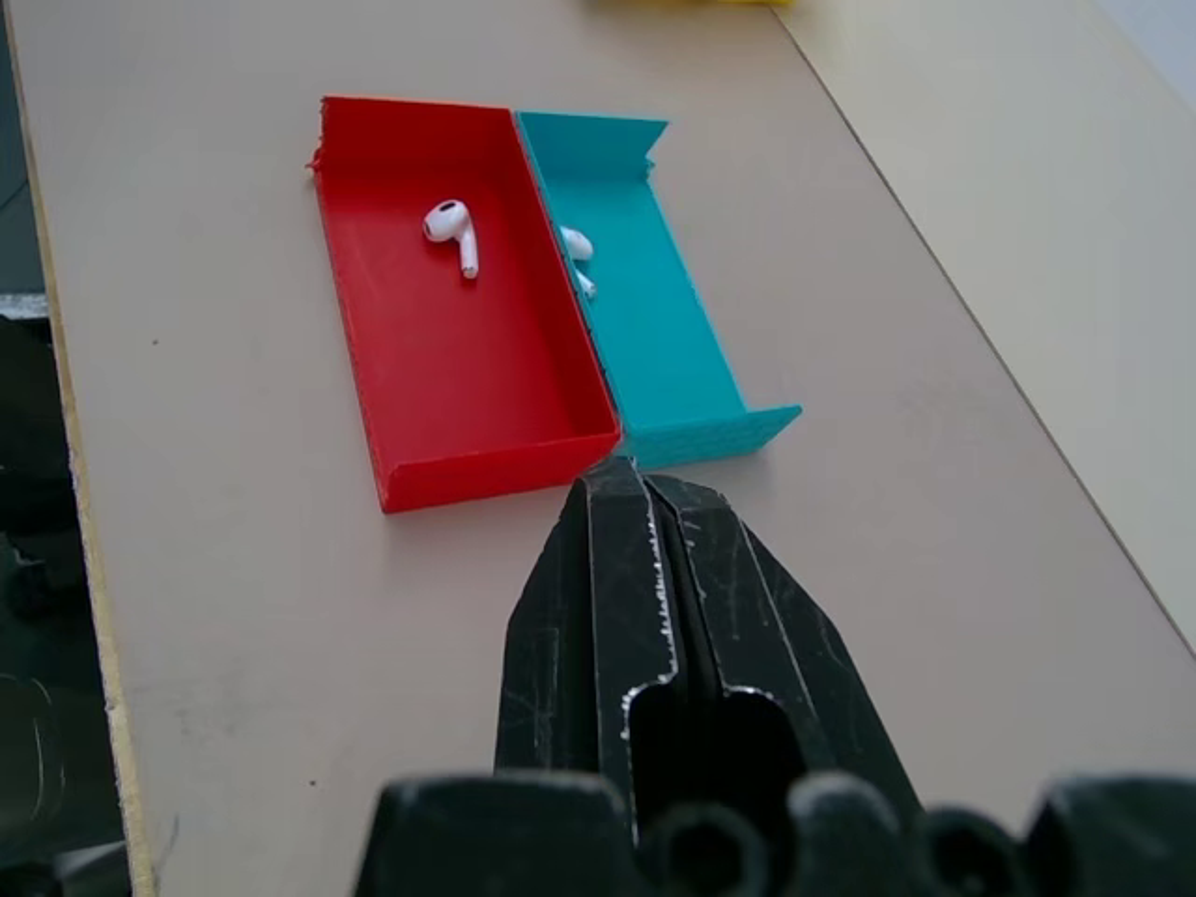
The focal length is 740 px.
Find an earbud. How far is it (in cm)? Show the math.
Pixel: (445, 223)
Endpoints: (434, 208), (478, 254)
Apparent span = sqrt((478 - 434)^2 + (254 - 208)^2) = 64 px
Actual span: about 2.4 cm
Depth = focal length * actual span / apparent span = 740 * 2.4 / 64 = 27.8 cm
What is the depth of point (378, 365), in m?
0.252
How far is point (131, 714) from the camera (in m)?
0.187
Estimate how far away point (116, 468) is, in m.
0.214
